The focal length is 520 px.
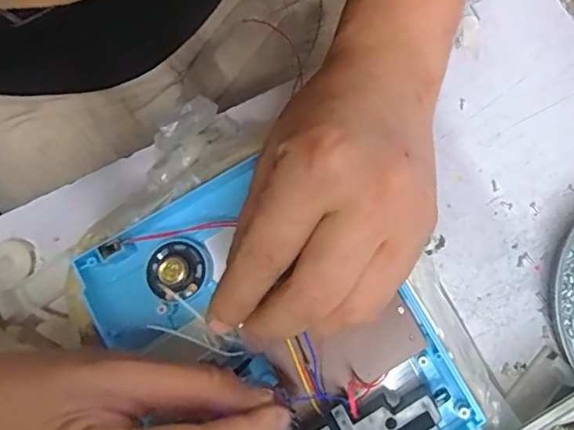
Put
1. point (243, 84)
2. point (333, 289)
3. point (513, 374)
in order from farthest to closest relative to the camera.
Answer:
point (243, 84) > point (513, 374) > point (333, 289)

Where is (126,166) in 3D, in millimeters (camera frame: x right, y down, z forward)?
(-89, -29, 319)

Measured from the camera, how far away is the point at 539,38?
290 millimetres

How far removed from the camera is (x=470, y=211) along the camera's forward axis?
0.938 feet

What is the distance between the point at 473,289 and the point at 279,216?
14.6cm

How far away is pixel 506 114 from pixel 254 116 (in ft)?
0.487

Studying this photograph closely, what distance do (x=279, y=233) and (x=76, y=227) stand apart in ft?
0.564

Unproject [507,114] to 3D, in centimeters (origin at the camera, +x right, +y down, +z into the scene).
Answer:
(13.1, -5.9, 28.8)

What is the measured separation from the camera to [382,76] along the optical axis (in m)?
0.212

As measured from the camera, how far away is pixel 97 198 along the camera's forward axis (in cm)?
31.9

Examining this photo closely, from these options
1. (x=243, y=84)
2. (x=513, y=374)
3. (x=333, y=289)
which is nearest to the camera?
(x=333, y=289)

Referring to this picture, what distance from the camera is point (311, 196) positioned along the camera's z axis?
0.182 meters

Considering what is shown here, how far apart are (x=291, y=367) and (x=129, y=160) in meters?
0.152

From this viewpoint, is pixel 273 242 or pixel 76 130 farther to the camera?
pixel 76 130

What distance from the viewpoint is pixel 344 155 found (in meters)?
0.178

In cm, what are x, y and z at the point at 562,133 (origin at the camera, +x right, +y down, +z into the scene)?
(16.3, -4.8, 28.2)

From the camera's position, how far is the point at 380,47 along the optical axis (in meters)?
0.218

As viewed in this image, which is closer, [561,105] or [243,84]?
[561,105]

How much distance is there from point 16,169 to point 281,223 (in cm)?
29.6

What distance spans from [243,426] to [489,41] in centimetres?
24.4

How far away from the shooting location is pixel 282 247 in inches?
7.58

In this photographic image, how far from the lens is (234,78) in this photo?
369mm
